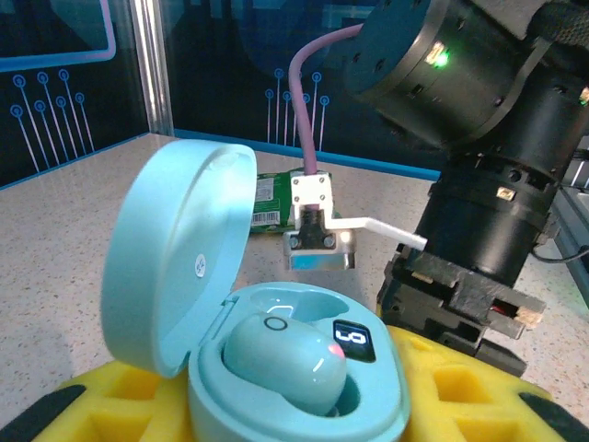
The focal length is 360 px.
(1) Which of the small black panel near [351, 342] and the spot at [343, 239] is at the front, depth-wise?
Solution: the small black panel near [351, 342]
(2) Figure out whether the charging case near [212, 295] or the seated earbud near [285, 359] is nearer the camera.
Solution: the seated earbud
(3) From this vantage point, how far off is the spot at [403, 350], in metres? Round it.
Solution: 0.07 m
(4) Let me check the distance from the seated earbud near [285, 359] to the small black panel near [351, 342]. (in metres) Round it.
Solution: 0.02 m
